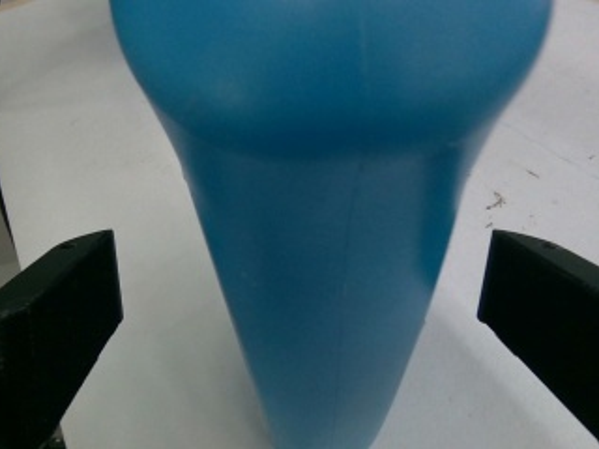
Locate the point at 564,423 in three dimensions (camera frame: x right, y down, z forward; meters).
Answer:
(0.100, 0.075, 0.163)

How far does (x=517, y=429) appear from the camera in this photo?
0.529 ft

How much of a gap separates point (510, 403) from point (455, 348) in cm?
2.7

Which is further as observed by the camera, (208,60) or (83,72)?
(83,72)

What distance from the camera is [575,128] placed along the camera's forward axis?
0.273 meters

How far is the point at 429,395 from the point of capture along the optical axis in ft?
0.554

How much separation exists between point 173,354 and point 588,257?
0.672ft

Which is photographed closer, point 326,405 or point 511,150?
point 326,405

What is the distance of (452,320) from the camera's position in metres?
0.189

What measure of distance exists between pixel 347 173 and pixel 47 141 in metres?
0.313

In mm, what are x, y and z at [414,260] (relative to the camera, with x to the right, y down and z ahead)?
(16, 5, 59)

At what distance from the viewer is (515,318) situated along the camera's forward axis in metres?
0.093

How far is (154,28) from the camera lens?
0.122ft

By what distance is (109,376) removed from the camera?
0.174 m

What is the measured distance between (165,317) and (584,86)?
0.318m

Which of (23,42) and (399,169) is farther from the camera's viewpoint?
(23,42)

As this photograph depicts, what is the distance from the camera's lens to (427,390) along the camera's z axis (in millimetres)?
170

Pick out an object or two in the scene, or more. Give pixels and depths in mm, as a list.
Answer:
- bottle (326, 232): 48 mm
